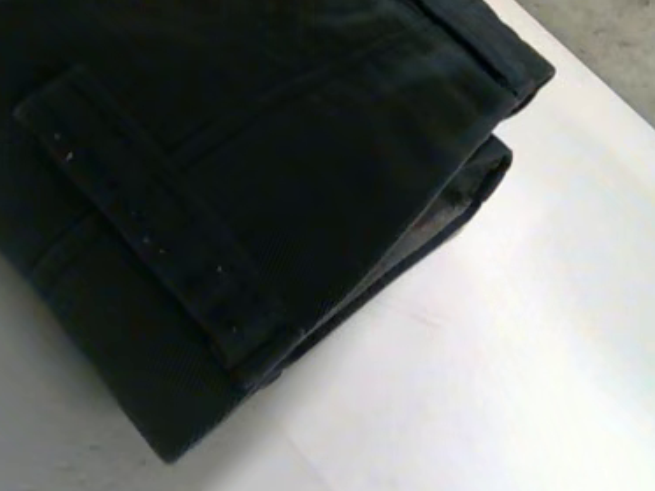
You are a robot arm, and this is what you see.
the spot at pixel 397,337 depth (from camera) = 19.7 cm
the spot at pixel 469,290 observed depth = 23.6 cm
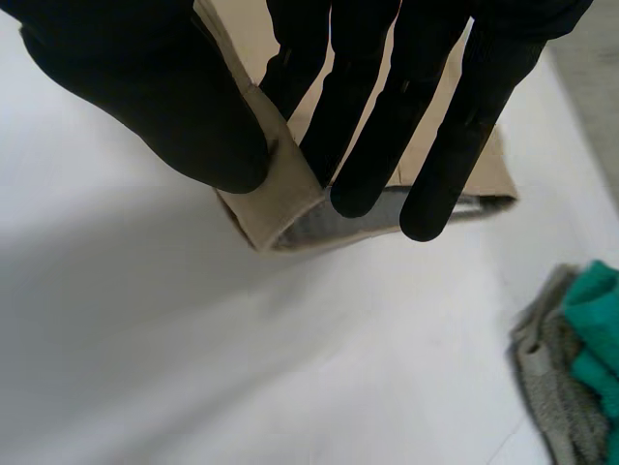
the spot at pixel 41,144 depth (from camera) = 18.3 cm
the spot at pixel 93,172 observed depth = 19.2 cm
